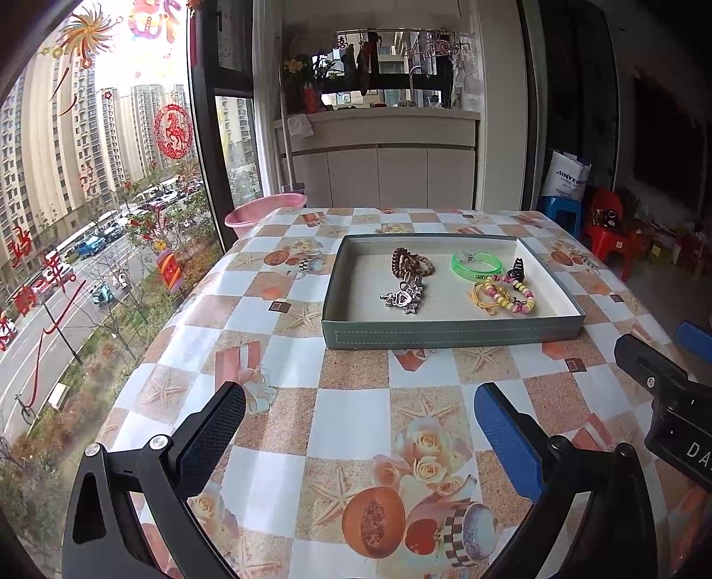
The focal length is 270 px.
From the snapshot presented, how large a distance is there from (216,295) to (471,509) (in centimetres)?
37.9

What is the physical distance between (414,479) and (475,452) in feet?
0.166

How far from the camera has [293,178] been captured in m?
1.422

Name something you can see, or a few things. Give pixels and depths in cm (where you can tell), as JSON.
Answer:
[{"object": "shallow grey-green tray", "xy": [445, 334], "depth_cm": 24.9}, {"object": "table", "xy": [347, 446], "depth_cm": 18.7}, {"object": "pink basin", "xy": [263, 211]}, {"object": "green bangle", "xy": [476, 275]}, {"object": "pink-and-yellow beaded bracelet", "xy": [516, 299]}]

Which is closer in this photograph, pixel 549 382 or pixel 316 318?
pixel 549 382

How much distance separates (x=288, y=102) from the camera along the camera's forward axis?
1258mm

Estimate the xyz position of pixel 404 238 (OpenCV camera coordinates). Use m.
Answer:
(0.070, -0.101, 0.412)

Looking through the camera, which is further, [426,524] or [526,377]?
[526,377]

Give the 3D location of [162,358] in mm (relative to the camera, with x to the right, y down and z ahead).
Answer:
(-222, 60, 248)

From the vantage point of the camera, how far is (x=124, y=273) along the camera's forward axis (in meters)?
0.646

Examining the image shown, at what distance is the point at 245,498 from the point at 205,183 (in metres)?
1.309

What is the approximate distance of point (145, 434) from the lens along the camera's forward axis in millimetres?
171

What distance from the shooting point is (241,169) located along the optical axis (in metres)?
1.314

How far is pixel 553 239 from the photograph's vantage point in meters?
0.449

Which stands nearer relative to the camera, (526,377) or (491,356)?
(526,377)

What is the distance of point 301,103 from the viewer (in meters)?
1.299

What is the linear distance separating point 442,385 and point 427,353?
41 mm

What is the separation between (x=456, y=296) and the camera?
322 millimetres
